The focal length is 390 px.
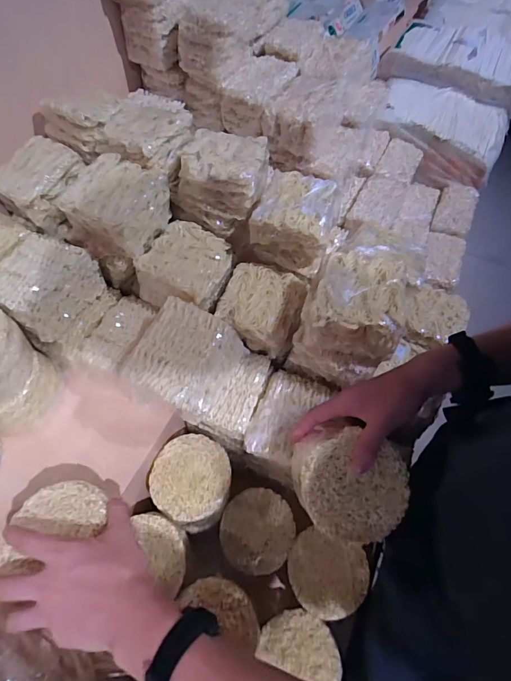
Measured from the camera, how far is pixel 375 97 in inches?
32.75

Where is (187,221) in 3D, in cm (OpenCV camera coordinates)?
(-10.6, -18.9, 60.5)

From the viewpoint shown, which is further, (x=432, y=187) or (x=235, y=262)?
(x=432, y=187)

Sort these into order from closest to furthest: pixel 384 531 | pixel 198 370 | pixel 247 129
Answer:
pixel 384 531 → pixel 198 370 → pixel 247 129

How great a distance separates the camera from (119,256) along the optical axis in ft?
1.918

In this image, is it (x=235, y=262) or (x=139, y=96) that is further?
(x=139, y=96)

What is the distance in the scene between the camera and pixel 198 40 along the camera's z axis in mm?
647

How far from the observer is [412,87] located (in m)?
1.014

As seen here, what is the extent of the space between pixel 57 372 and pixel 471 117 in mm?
1124

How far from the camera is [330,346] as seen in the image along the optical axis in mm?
525

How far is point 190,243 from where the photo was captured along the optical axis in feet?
1.936

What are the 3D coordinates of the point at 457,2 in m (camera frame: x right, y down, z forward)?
(0.684, -1.144, 1.177)

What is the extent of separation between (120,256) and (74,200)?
9.9 centimetres

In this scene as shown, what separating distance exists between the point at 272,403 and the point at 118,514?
0.755 ft

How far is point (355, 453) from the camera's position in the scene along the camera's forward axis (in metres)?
0.428

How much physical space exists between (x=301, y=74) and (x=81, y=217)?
0.558 meters

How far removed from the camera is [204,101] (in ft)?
2.516

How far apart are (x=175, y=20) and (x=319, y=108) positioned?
12.19 inches

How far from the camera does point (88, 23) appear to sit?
2.119 feet

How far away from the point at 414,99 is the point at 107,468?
113.3 cm

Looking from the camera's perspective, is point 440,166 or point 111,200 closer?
point 111,200

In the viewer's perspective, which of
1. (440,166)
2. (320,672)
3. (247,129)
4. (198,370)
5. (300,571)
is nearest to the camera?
(198,370)

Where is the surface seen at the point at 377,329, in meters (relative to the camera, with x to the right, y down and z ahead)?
(0.148, -0.015, 0.469)
